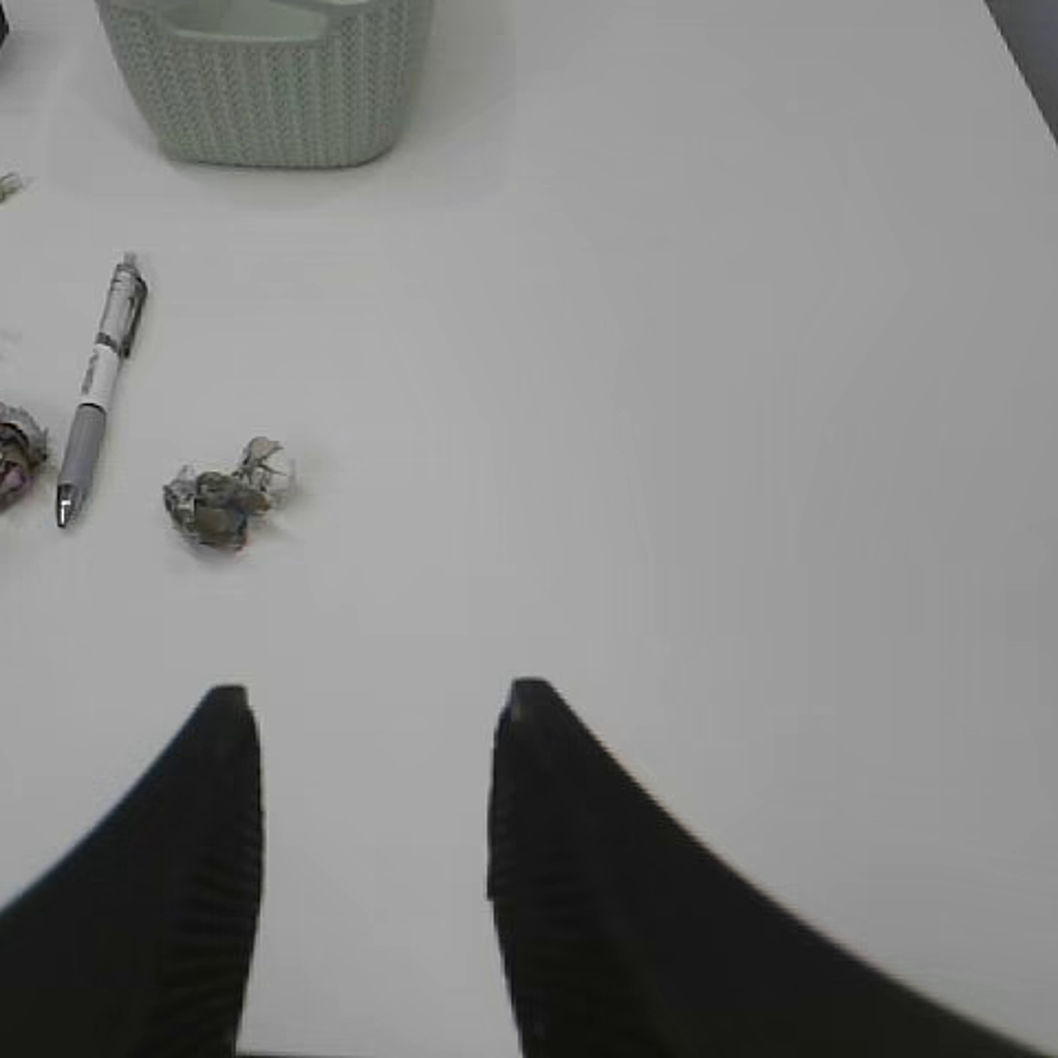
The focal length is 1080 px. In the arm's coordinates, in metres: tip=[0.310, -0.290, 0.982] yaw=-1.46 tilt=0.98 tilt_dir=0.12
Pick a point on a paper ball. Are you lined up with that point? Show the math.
Paper ball: pixel (225, 497)
Going straight down, the gripper lands at: (366, 988)
Offset right in the image ≈ -0.049 m
Offset up in the image ≈ 0.160 m
Image right, in the arm's axes = (cos(yaw), sin(yaw)) = (cos(-1.46), sin(-1.46)) = (0.111, -0.994)
Image up, in the arm's axes = (-sin(yaw), cos(yaw)) = (0.994, 0.111)
Move = offset right × image right + offset up × image up = -0.049 × (0.111, -0.994) + 0.160 × (0.994, 0.111) = (0.154, 0.066) m
Target = tip + move = (0.310, -0.290) + (0.154, 0.066) = (0.464, -0.224) m
Length of the move = √(0.154² + 0.066²) = 0.168 m
Lined up (within 0.02 m)? 0.168 ≥ 0.02, so no
